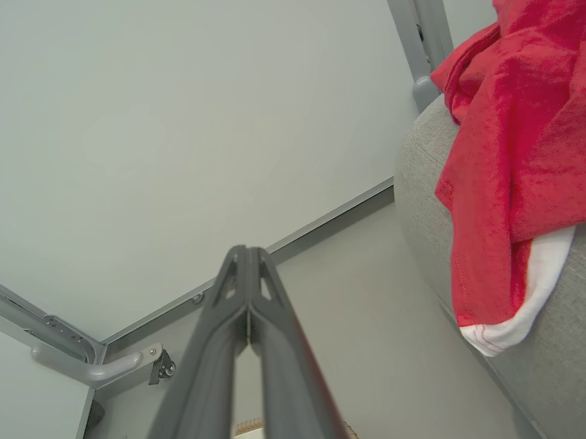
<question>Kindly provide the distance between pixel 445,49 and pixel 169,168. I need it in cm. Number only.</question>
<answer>52.9</answer>
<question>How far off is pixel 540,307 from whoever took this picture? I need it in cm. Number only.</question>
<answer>22.8</answer>
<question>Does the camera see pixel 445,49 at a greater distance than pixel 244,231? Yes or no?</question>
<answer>no</answer>
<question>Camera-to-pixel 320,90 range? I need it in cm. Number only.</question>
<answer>60.6</answer>
